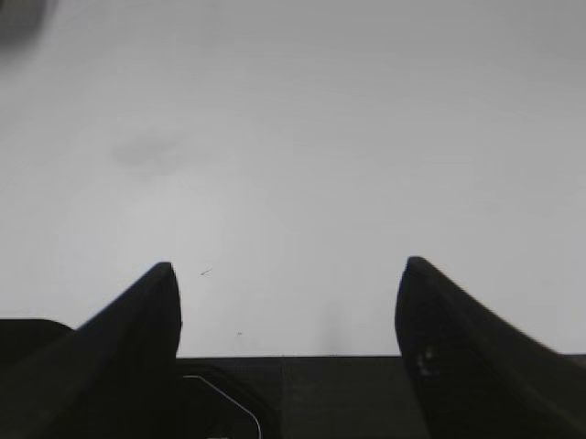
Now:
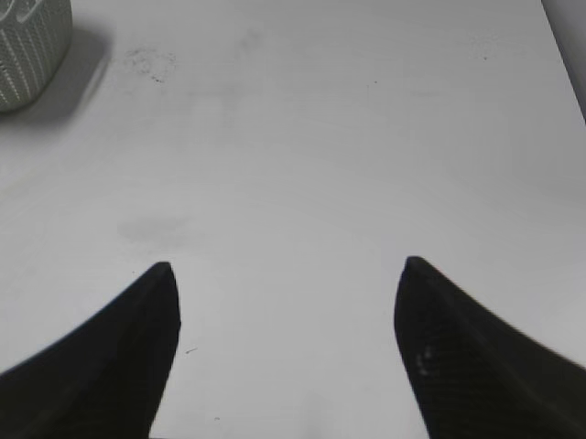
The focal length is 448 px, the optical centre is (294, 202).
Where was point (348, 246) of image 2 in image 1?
[358, 149]
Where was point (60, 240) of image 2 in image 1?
[58, 171]
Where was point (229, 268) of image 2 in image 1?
[235, 185]
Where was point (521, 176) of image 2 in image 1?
[552, 46]
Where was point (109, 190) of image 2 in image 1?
[97, 112]
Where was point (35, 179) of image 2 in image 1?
[17, 108]
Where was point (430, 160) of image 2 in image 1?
[448, 38]
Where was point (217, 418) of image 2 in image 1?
[241, 331]
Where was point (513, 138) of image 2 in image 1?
[545, 0]
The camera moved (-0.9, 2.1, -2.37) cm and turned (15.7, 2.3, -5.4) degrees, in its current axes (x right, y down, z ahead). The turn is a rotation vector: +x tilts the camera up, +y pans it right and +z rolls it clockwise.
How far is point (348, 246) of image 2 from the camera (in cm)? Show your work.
Match in image 1: (358, 149)
Lens distortion: small
With the camera's turn undone = (358, 149) rotated by (-15.7, -2.3, 5.4) degrees = (339, 278)
Parallax in y = 278 - 246 = 32 px
Pixels from centre = 278 - 202 = 76 px
Depth = (focal length * move down - pixels from centre * move ahead) / parallax = (448 * 2.1 - 76 * (-2.37)) / 32 = (940.8 - (-180.12)) / 32 = 1120.92 / 32 = 35.0 cm
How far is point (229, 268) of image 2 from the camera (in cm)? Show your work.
Match in image 1: (235, 185)
Lens distortion: small
With the camera's turn undone = (235, 185) rotated by (-15.7, -2.3, 5.4) degrees = (211, 303)
Parallax in y = 303 - 268 = 35 px
Pixels from centre = 303 - 202 = 101 px
Depth = (focal length * move down - pixels from centre * move ahead) / parallax = (448 * 2.1 - 101 * (-2.37)) / 35 = (940.8 - (-239.37)) / 35 = 1180.17 / 35 = 33.7 cm
